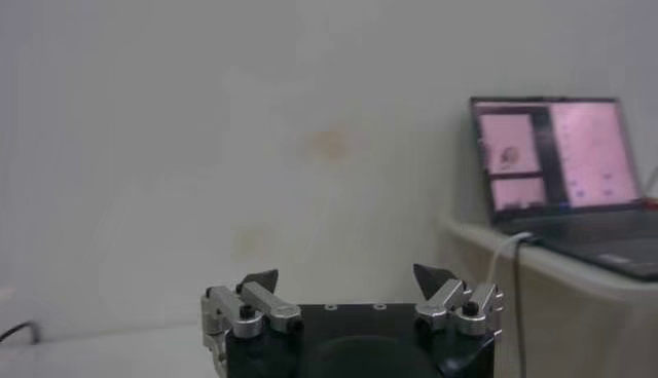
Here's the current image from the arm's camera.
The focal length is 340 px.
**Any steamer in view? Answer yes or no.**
No

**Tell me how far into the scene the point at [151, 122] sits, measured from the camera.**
About 57.9 cm

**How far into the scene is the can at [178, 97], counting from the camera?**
Not in frame

